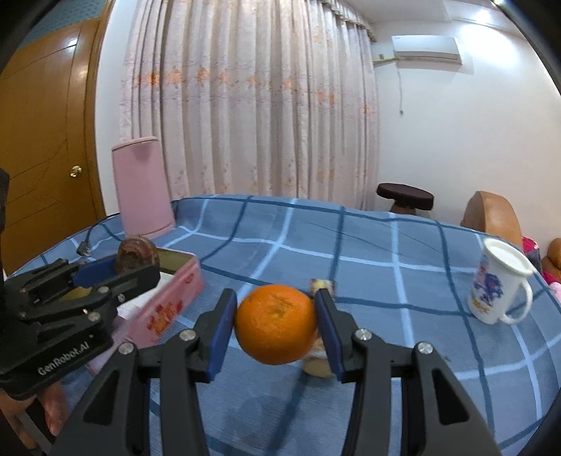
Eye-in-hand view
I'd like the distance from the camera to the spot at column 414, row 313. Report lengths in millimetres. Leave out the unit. 213
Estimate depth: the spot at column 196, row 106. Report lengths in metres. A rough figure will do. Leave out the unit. 0.94
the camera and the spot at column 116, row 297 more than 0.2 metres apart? No
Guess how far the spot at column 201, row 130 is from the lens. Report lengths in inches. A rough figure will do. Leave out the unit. 39
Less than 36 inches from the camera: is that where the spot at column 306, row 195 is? No
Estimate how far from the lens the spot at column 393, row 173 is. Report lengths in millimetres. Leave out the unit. 2154
